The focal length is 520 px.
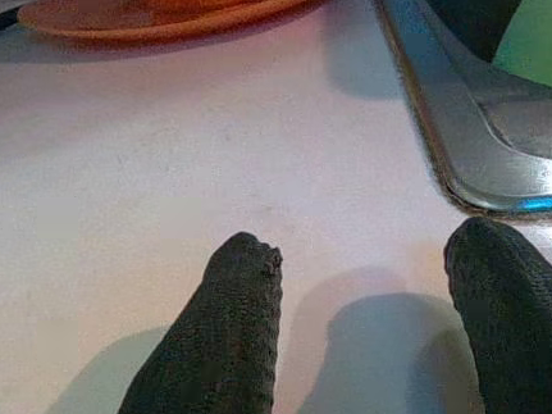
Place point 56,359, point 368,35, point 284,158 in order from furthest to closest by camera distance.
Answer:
point 368,35, point 284,158, point 56,359

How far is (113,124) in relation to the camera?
0.768ft

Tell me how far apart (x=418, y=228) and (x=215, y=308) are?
0.268ft

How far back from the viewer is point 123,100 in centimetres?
25.4

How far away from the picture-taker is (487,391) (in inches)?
3.07

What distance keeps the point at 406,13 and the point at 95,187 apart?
0.197 meters

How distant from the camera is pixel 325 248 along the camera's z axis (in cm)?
14.5

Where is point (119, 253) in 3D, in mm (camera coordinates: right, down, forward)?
(-47, 14, 160)

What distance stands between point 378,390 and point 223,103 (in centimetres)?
15.9

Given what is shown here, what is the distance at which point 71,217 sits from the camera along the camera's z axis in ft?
0.594

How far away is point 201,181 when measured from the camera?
18.3 centimetres

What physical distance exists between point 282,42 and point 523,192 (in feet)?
0.604

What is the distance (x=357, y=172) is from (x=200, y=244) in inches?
2.22

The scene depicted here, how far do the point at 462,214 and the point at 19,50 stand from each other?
32.9 cm

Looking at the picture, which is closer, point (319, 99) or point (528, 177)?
point (528, 177)

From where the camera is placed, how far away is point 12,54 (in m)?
0.358

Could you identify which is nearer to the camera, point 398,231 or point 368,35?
point 398,231

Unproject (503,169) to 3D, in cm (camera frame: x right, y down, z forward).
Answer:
(7.0, -1.1, 15.2)

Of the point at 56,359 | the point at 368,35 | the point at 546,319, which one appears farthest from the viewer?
the point at 368,35

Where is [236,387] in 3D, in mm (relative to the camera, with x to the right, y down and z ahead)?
(-5, 24, 68)

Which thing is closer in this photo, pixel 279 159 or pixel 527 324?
pixel 527 324

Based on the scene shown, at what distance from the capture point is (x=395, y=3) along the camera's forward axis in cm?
30.6

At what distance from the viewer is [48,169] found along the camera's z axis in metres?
0.211
